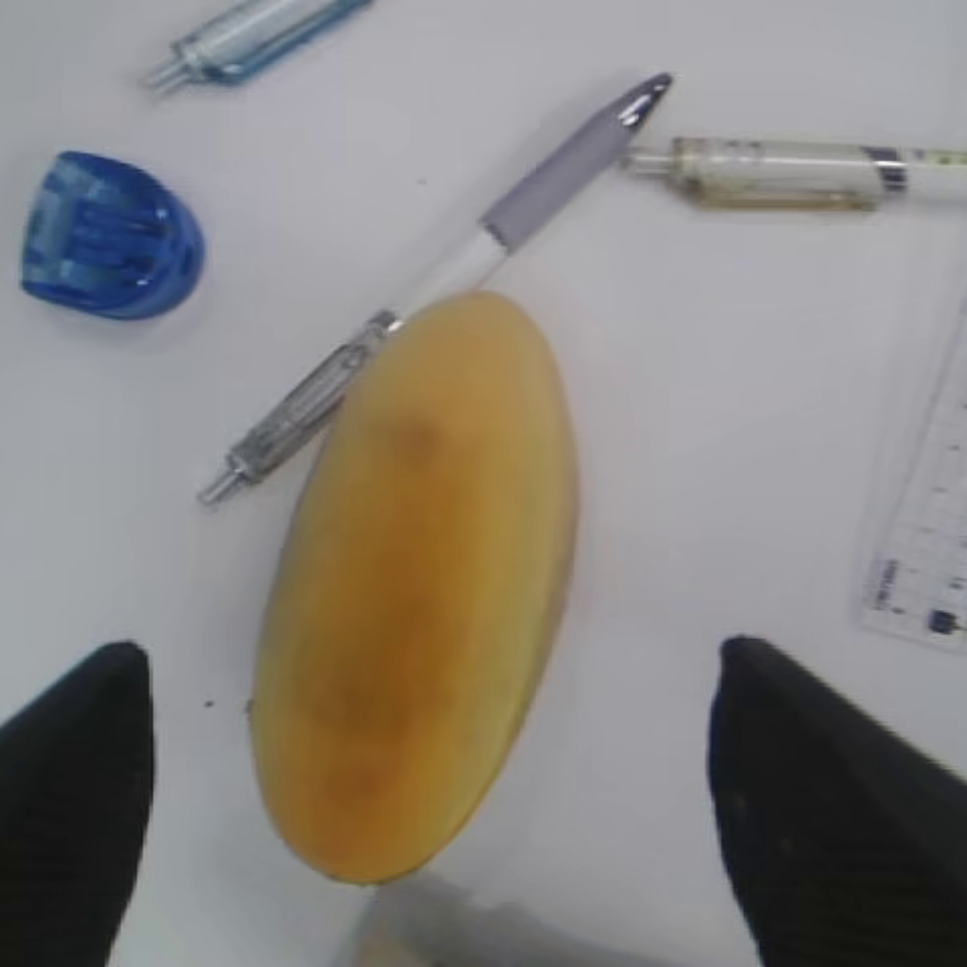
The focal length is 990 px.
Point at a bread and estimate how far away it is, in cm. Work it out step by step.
Location: (411, 585)
Endpoints: (328, 878), (511, 304)
Span in pixels = sqrt((511 - 328)^2 + (878 - 304)^2) = 602 px
Physical span ≈ 11.7 cm
Depth = focal length * physical span / span in pixels = 990 * 11.7 / 602 = 19.2 cm
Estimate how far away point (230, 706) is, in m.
0.250
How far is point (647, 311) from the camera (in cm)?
23.9
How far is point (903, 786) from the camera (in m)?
0.085
